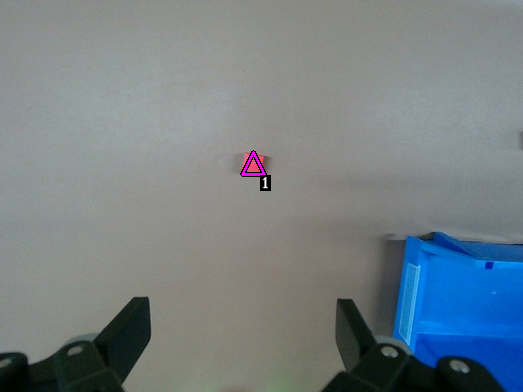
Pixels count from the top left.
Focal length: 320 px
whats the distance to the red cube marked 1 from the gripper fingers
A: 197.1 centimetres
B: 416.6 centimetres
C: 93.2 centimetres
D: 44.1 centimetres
D: 44.1 centimetres
